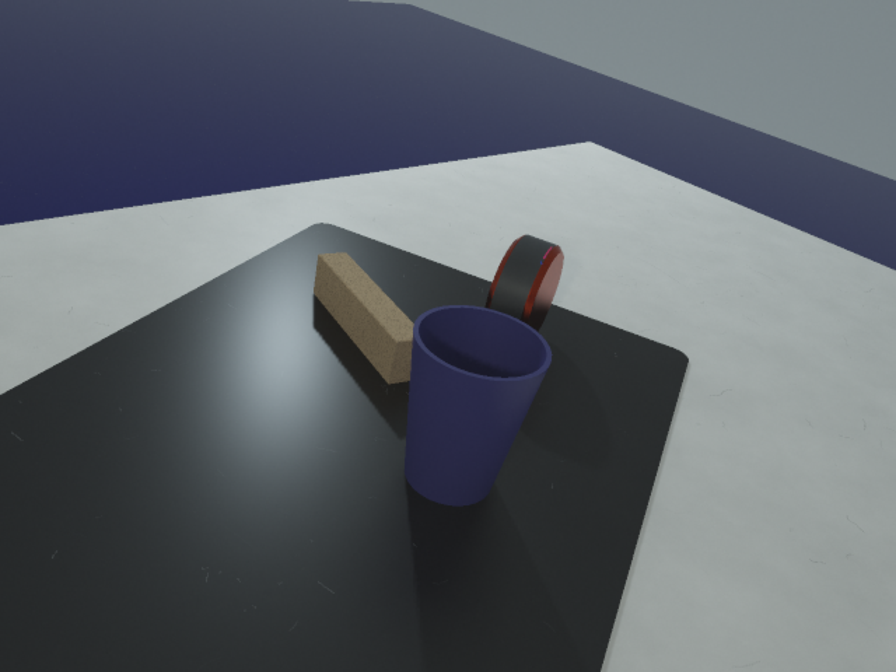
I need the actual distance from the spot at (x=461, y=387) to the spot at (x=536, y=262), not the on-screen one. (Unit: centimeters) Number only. 20.7
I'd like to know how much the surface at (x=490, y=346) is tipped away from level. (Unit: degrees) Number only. 83
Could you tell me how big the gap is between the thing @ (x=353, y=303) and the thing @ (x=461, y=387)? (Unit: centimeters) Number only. 6.3
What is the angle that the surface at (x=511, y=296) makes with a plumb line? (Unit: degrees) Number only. 16
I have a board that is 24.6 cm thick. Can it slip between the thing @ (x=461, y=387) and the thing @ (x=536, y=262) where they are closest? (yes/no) No
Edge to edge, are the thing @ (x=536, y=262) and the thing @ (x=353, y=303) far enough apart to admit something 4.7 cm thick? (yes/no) Yes
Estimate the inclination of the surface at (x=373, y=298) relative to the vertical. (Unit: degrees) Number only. 90
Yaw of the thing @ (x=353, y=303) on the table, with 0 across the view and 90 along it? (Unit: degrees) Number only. 59
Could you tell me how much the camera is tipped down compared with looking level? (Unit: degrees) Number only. 29
